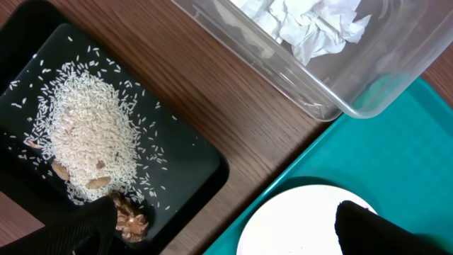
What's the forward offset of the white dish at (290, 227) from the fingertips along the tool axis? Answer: 0.137 m
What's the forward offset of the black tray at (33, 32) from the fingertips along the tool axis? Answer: 0.199 m
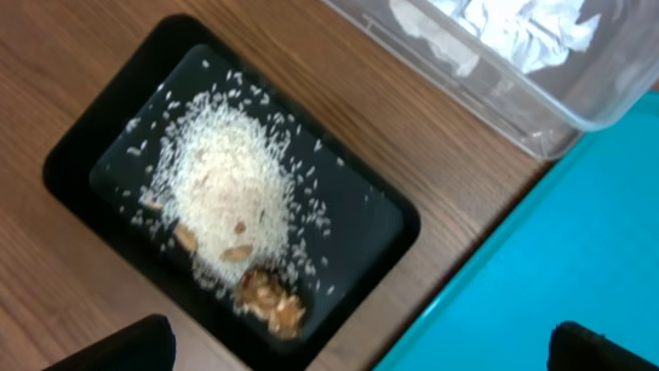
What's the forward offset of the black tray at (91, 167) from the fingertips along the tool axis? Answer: 0.257 m
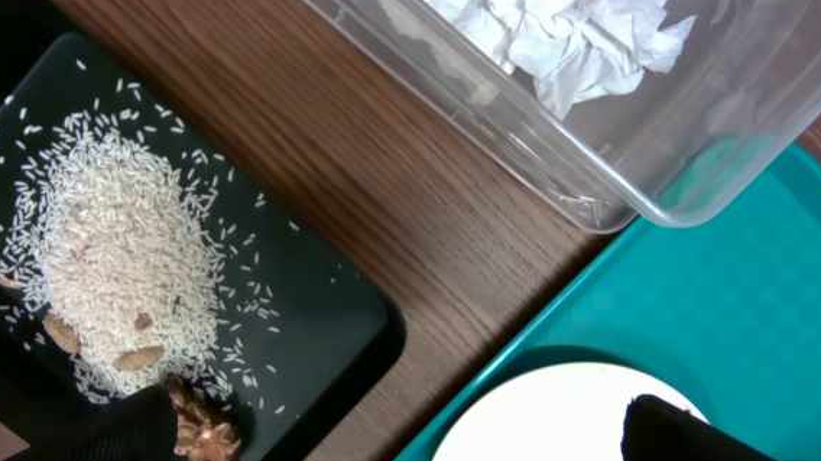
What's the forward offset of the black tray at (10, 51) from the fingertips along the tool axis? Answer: 0.200 m
